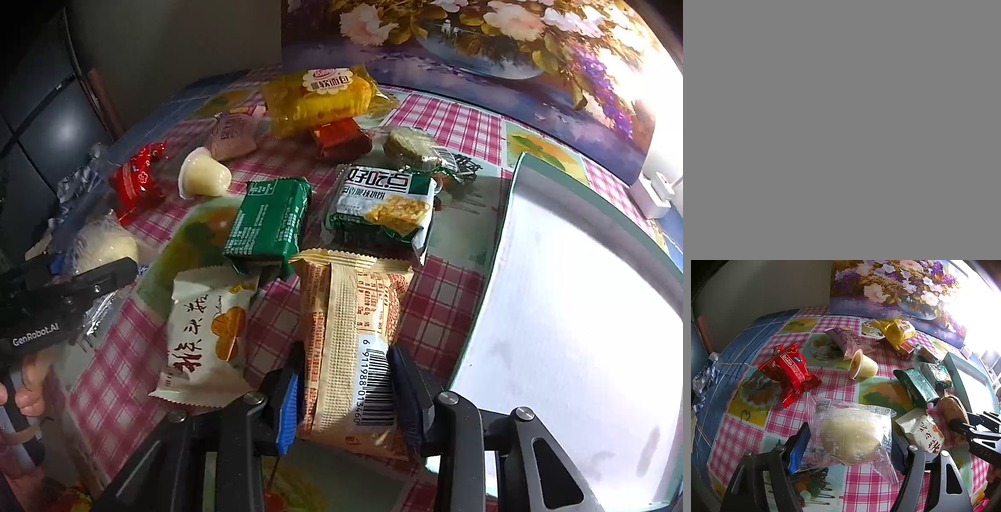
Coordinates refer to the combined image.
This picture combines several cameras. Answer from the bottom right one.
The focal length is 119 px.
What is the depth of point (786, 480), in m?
0.043
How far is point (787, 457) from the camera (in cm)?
6.4
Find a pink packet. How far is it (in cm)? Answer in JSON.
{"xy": [850, 341], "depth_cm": 19.9}
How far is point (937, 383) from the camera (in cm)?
17.1
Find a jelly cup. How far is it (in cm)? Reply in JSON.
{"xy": [863, 366], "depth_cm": 17.0}
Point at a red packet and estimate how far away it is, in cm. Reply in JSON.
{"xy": [788, 370], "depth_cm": 14.5}
